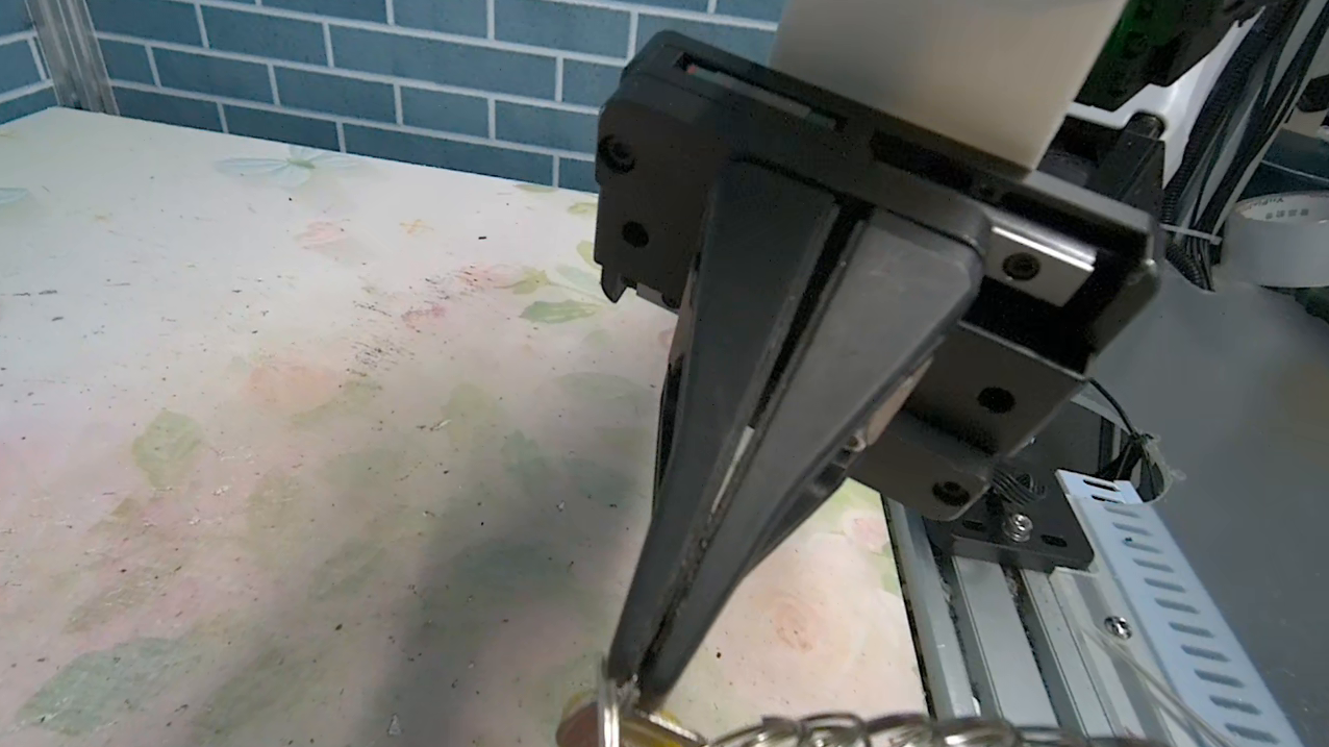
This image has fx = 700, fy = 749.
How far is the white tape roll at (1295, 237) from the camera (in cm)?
56.6
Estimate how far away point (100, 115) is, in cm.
63.8
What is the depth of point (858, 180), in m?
0.111
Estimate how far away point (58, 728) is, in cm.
22.2
